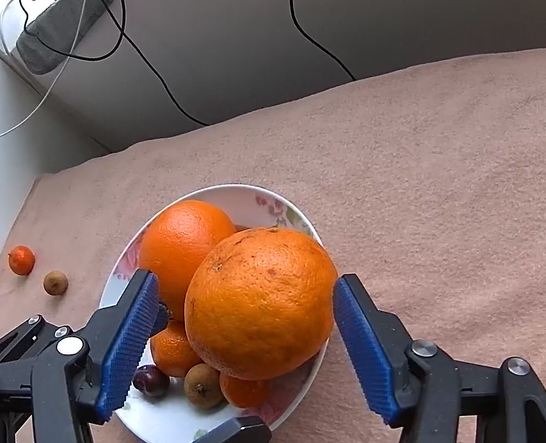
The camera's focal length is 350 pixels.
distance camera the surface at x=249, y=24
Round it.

36 cm

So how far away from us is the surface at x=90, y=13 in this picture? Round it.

35 cm

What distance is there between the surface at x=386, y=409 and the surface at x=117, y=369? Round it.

6 cm

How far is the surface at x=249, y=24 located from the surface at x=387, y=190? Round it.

27 cm

